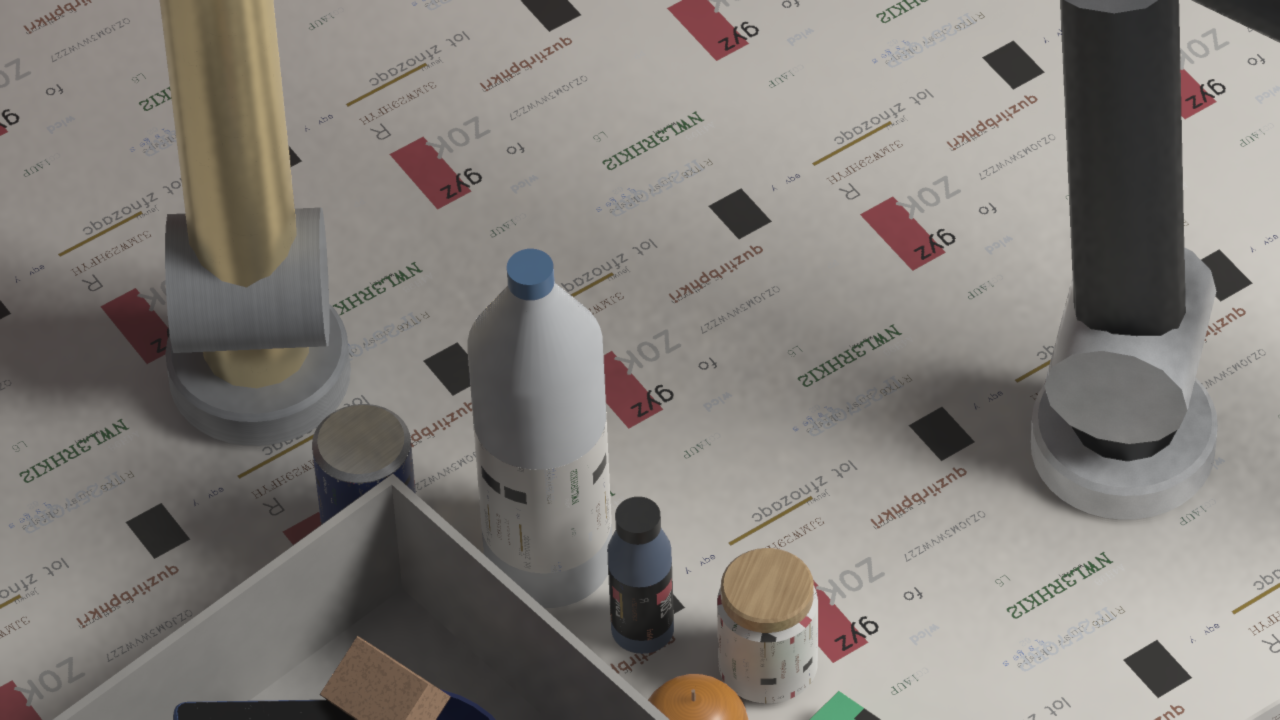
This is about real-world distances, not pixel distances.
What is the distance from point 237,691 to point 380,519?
14.9 centimetres

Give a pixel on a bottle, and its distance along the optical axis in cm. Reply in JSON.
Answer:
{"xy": [640, 578], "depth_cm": 362.8}

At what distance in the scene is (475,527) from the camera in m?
3.765

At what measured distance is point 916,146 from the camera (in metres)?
3.967

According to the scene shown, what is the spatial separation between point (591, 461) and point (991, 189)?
469 millimetres

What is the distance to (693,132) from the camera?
3981 millimetres

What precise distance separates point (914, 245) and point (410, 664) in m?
0.501

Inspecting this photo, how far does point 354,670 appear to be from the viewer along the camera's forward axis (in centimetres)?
355.6

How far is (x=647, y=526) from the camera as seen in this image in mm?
3602

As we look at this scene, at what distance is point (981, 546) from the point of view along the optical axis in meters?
3.744

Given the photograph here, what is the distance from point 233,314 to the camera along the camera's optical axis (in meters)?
3.724

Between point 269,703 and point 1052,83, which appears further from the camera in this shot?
point 1052,83

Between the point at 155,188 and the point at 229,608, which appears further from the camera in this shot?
the point at 155,188

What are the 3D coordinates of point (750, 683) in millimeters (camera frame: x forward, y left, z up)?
(3646, -73, -214)

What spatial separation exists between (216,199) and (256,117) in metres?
0.076

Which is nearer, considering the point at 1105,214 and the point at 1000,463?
the point at 1105,214

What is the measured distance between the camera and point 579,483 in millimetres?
3624

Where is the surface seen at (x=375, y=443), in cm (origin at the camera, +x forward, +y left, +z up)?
(365.8, 17.6, -5.6)

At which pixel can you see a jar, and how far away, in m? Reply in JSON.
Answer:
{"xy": [767, 626], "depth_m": 3.596}
